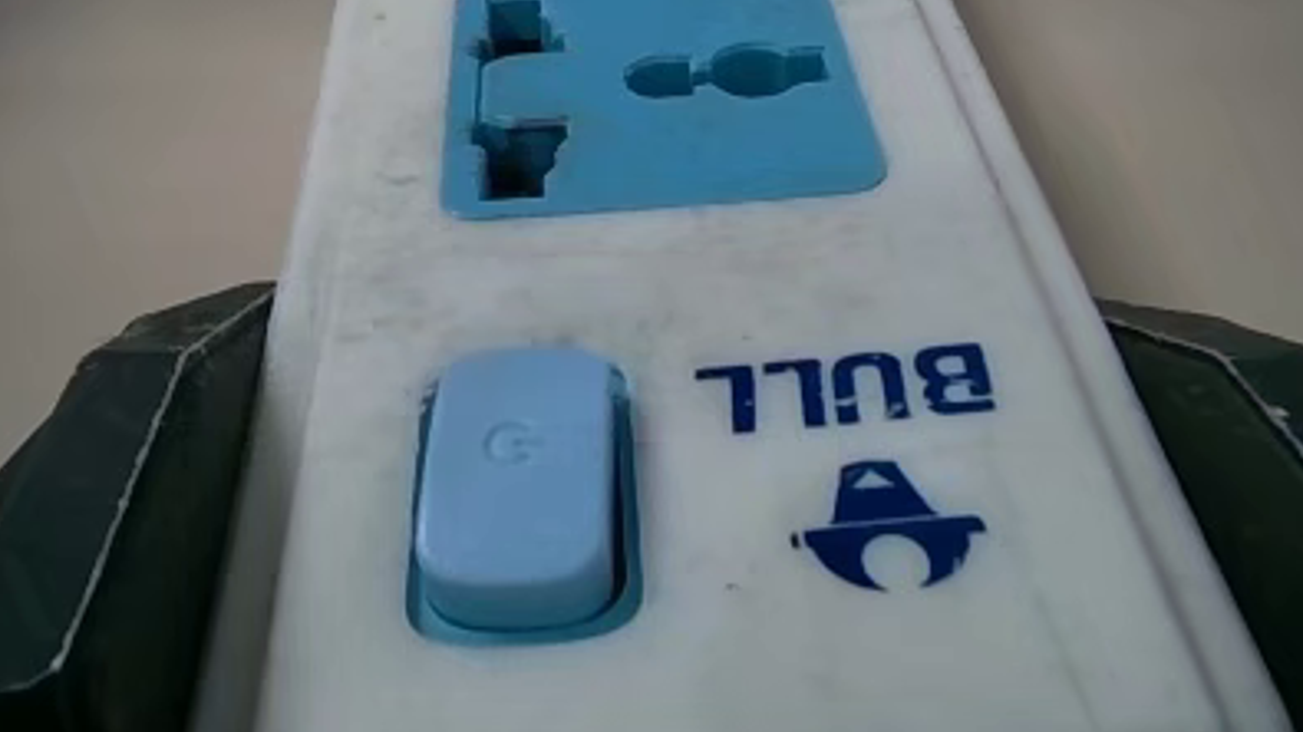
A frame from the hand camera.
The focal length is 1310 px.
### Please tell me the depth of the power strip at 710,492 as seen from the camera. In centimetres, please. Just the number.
7.1

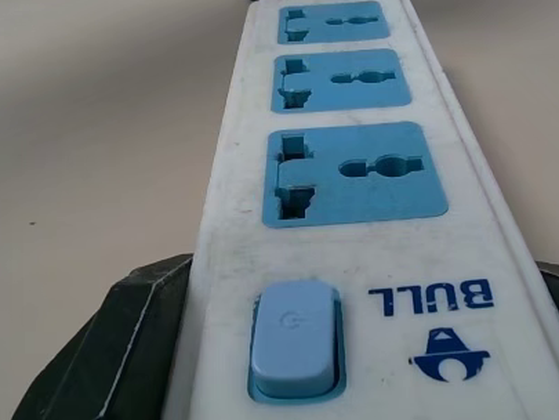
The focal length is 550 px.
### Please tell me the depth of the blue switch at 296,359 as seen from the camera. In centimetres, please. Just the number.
6.8

